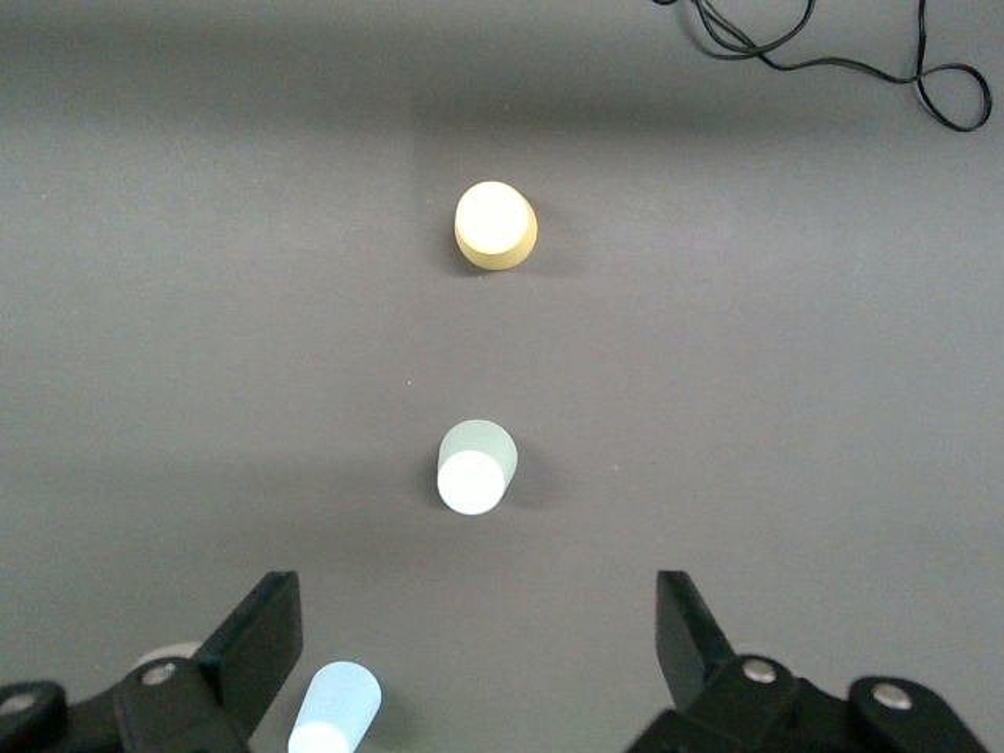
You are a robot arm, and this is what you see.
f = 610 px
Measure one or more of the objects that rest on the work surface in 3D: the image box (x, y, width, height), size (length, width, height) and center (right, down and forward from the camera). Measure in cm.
1. white round object: [455, 180, 83, 90], [6.5, 6.2, 9.1], [-0.3, -12.5, 52.1] cm
2. white round object: [438, 419, 80, 96], [6.3, 6.3, 9.0], [-1.9, 7.6, 54.9] cm

